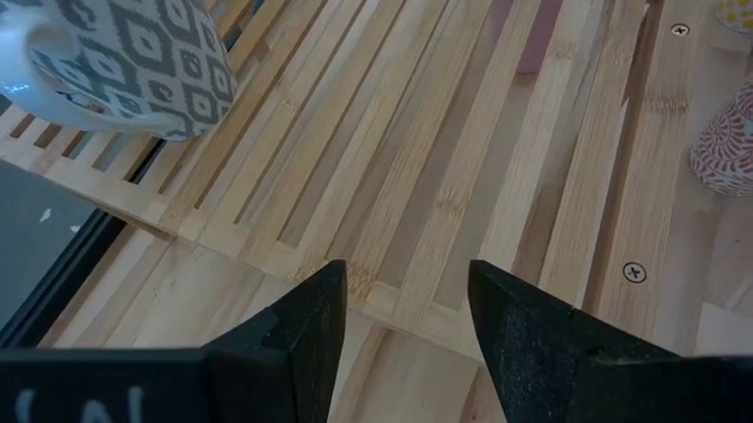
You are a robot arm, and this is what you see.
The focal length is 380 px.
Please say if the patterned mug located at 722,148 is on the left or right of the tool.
right
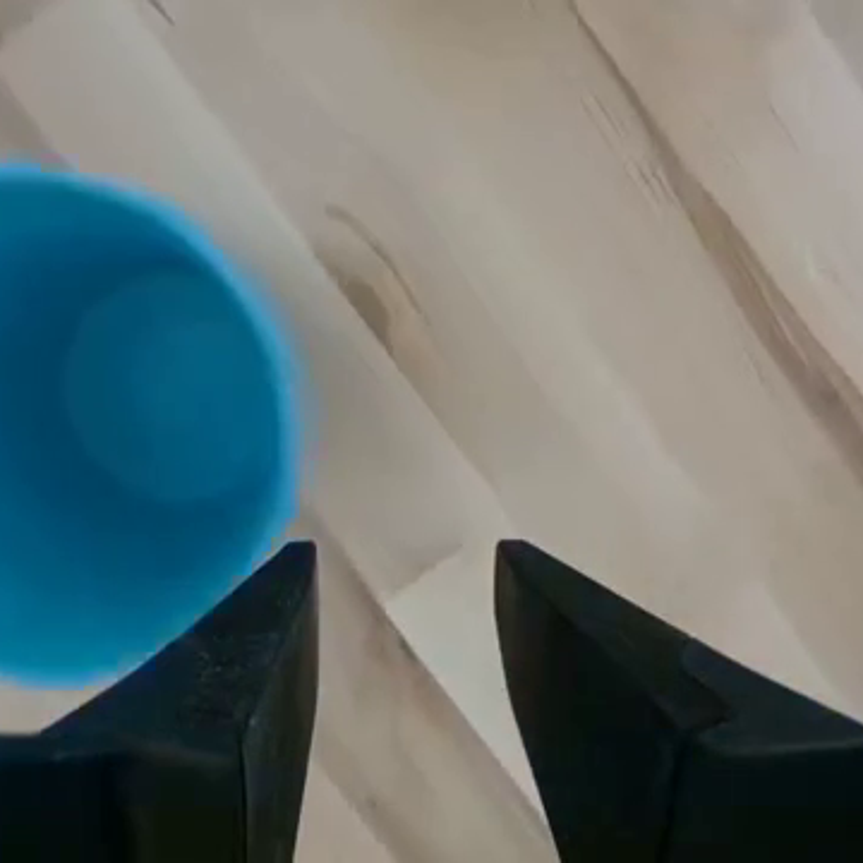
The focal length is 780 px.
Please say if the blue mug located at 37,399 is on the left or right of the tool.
left
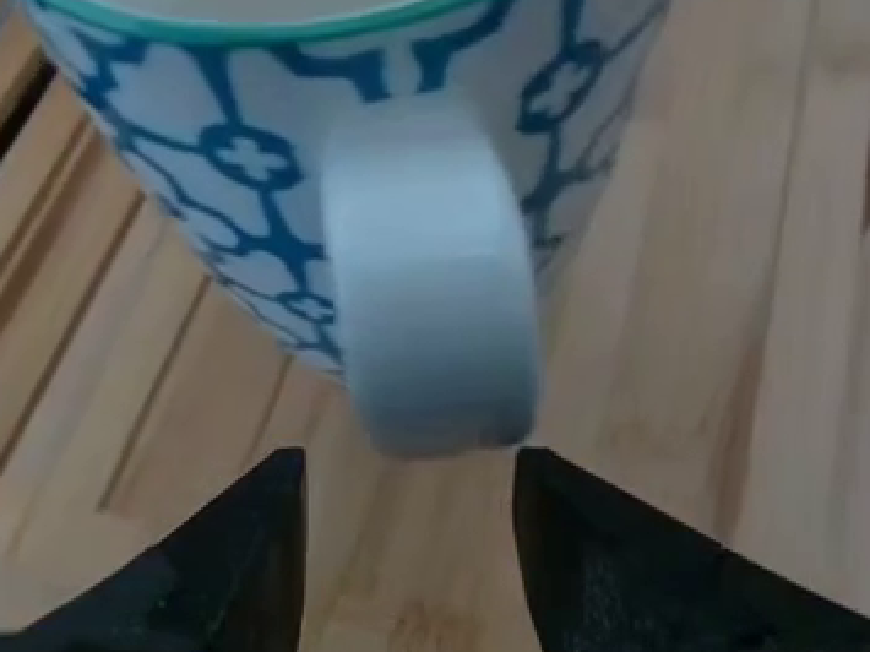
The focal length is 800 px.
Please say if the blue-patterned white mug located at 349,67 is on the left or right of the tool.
left
